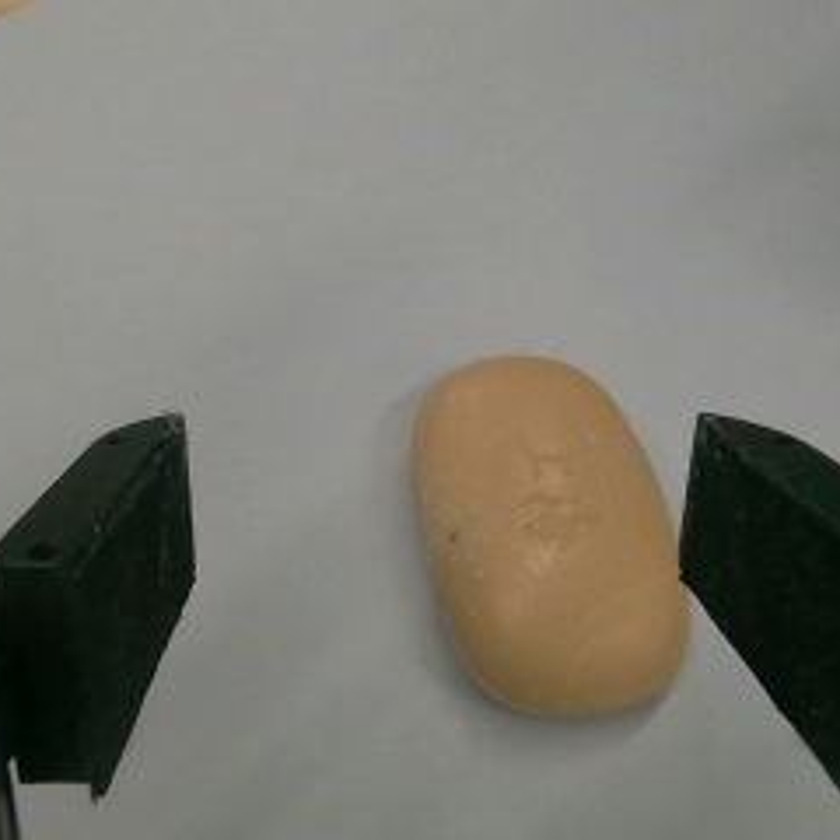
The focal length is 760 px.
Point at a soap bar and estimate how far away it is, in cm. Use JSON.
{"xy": [544, 526], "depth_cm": 16.8}
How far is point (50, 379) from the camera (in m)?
0.23
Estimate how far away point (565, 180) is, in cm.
27.3
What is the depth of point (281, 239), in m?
0.26
